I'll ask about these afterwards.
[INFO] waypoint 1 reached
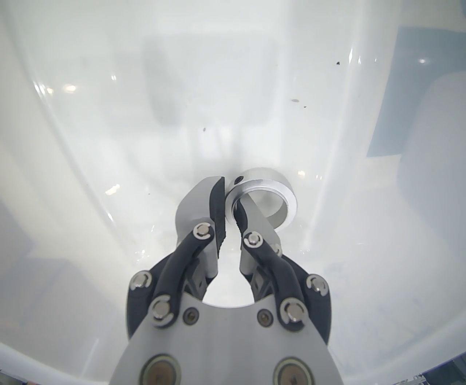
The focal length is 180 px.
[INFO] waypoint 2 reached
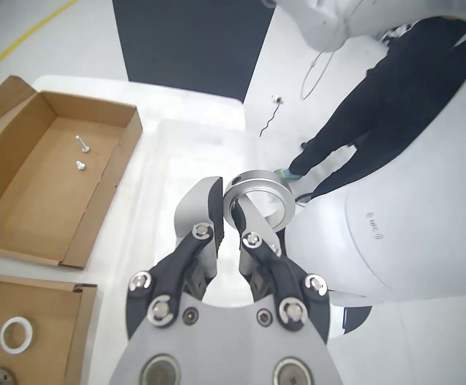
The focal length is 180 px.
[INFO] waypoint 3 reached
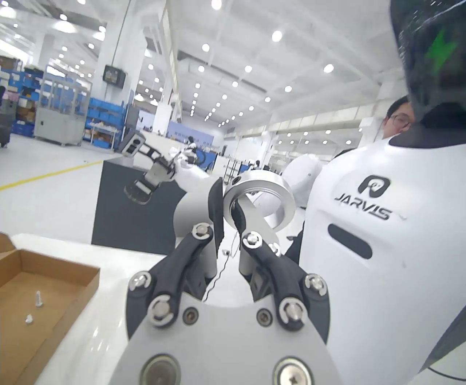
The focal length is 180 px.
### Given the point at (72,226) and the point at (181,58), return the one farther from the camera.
the point at (181,58)

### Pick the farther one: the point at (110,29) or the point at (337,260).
the point at (110,29)

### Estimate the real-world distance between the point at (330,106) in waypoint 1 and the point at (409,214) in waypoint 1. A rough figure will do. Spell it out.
five inches

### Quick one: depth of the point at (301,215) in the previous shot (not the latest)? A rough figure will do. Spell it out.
fifteen inches

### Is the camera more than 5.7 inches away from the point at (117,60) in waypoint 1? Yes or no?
no

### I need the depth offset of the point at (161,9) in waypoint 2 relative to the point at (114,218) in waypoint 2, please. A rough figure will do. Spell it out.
sixteen inches

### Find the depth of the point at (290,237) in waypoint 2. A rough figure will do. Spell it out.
sixteen inches

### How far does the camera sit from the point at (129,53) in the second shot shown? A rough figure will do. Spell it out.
thirty-five inches

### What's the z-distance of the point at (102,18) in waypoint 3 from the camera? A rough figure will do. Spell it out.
one hundred fifty-six inches

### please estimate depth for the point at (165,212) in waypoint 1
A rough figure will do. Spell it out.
five inches

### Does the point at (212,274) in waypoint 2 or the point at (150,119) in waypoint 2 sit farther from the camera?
the point at (150,119) in waypoint 2

